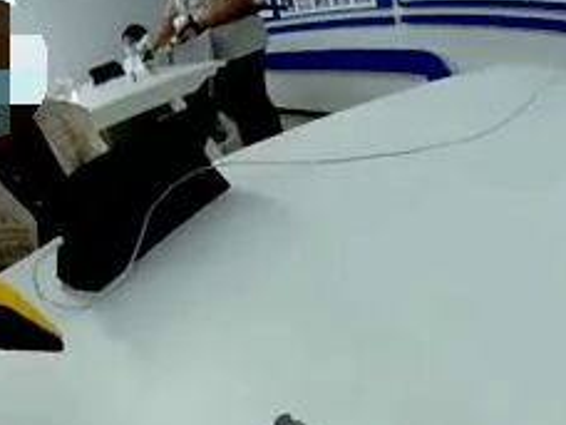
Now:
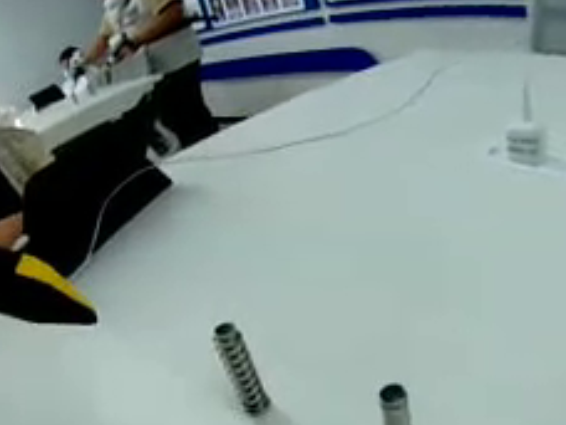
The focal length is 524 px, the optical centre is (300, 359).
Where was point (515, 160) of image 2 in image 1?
out of view
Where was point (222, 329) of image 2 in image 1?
[282, 421]
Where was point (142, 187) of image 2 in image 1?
[196, 190]
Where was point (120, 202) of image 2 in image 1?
[170, 205]
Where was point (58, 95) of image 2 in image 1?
[118, 72]
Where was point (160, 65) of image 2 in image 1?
[224, 51]
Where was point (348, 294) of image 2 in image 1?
[429, 363]
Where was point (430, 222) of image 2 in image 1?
[524, 278]
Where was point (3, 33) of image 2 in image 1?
[69, 1]
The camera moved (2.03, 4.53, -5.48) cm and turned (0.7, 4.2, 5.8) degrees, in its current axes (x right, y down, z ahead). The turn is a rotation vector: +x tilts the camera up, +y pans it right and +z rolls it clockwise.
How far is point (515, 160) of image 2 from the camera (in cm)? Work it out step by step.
In image 1: out of view, so can't triangulate
Depth by eye ≈ 46.3 cm
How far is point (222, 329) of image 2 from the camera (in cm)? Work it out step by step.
In image 1: (282, 421)
Lens distortion: small
Corrected for the turn = (282, 421) rotated by (-0.7, -4.2, -5.8) degrees = (250, 431)
Disparity in y = 431 − 329 = 102 px
Pixels from centre = 431 − 359 = 72 px
Depth = (focal length × move down − pixels from centre × move ahead) / disparity = (524 × 4.53 − 72 × (-5.48)) / 102 = (2373.72 − (-394.56)) / 102 = 2768.28 / 102 = 27.1 cm
